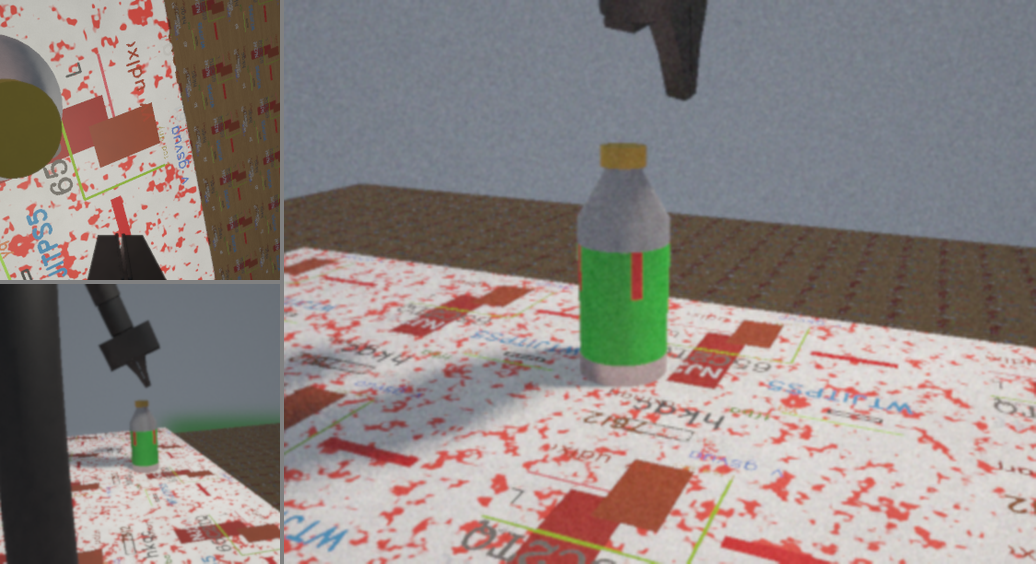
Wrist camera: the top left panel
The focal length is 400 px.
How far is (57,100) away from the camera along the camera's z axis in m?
0.162

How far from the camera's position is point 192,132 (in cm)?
150.1

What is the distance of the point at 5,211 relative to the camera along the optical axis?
0.907ft

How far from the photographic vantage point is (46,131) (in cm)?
12.1

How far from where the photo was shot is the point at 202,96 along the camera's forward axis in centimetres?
148.8

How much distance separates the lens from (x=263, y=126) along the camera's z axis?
5.446 feet

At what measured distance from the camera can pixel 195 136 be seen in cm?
151.0
